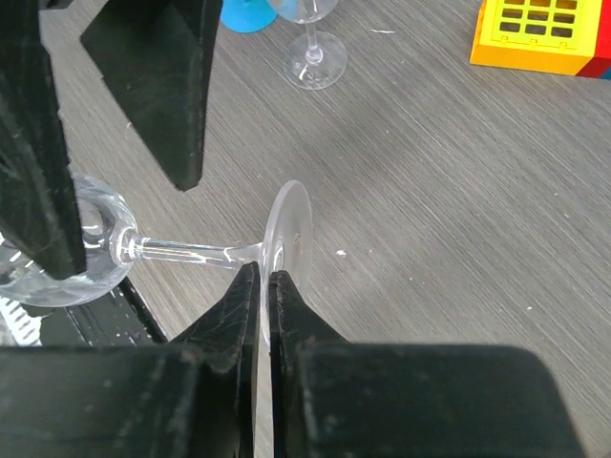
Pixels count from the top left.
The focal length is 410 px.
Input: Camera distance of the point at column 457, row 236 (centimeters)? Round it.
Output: roughly 40 centimeters
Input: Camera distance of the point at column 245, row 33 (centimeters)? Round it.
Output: roughly 46 centimeters
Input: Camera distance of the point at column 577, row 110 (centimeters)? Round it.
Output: roughly 41 centimeters
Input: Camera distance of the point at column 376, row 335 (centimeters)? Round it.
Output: roughly 39 centimeters
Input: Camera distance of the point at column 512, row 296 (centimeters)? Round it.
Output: roughly 38 centimeters
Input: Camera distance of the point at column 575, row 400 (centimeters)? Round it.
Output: roughly 36 centimeters
